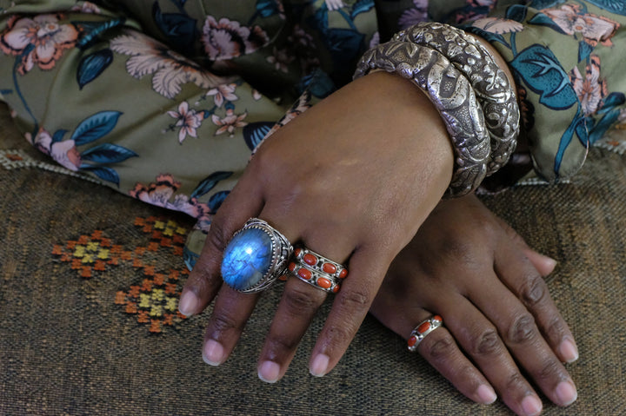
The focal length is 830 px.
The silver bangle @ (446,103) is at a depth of 0.363 m.
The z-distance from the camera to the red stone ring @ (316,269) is 0.352 m.
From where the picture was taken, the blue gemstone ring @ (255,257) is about 0.347 m away.
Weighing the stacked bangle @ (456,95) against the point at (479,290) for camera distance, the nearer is the stacked bangle @ (456,95).
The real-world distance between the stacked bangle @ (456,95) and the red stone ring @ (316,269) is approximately 0.097 m.
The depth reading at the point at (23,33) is 0.464 m.
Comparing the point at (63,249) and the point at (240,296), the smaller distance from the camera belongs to the point at (240,296).
